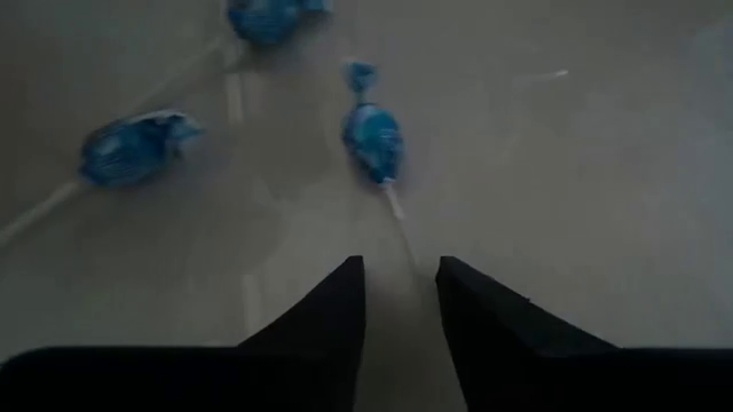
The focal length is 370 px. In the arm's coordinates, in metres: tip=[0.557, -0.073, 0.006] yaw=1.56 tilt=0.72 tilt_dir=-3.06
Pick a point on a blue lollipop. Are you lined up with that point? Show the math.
Blue lollipop: pixel (371, 135)
Spot straight below the gripper: (405, 272)
Error right in the picture ≈ -0.008 m
Error up in the picture ≈ 0.037 m
Picture right, in the arm's axes = (cos(yaw), sin(yaw)) = (cos(1.56), sin(1.56)) = (0.011, 1.000)
Picture up, in the arm's axes = (-sin(yaw), cos(yaw)) = (-1.000, 0.011)
Move = error right × picture right + error up × picture up = -0.008 × (0.011, 1.000) + 0.037 × (-1.000, 0.011) = (-0.037, -0.008) m
Goal = tip + move = (0.557, -0.073) + (-0.037, -0.008) = (0.520, -0.081) m
Distance to move = √((-0.037)² + (-0.008)²) = 0.038 m
Lined up (within 0.02 m)? 0.038 ≥ 0.02, so no
